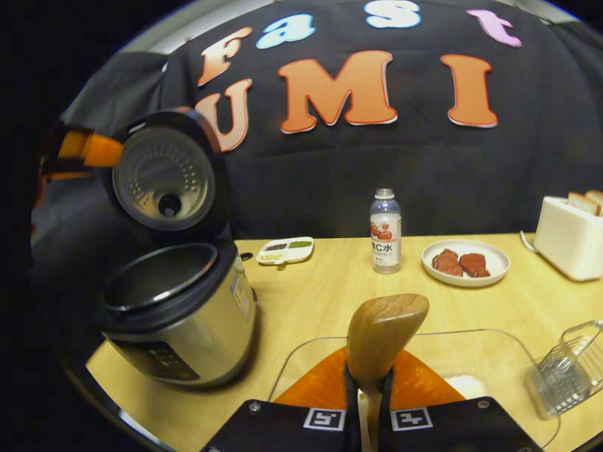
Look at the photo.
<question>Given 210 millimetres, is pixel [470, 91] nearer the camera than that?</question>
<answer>no</answer>
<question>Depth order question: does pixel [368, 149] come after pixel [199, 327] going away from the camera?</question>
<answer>yes</answer>
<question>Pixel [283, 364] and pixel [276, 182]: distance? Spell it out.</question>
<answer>six hundred sixty-eight millimetres</answer>
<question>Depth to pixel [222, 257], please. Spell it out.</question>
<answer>three hundred sixteen millimetres</answer>
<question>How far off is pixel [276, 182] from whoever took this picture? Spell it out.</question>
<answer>eight hundred twenty-one millimetres</answer>
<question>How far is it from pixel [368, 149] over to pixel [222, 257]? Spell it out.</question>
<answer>five hundred fifty-four millimetres</answer>
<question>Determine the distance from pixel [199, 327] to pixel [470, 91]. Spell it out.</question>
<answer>eight hundred seventy-one millimetres</answer>
